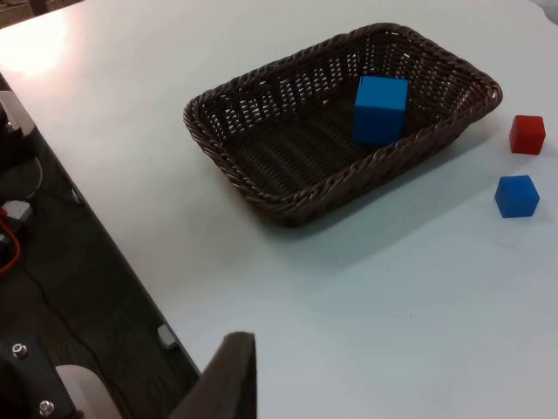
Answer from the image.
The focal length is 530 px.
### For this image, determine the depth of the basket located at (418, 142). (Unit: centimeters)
49.9 cm

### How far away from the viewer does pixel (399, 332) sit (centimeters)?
43.5 cm

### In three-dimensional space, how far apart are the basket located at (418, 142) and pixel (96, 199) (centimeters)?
33.0 cm

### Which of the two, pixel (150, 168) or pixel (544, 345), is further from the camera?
pixel (150, 168)

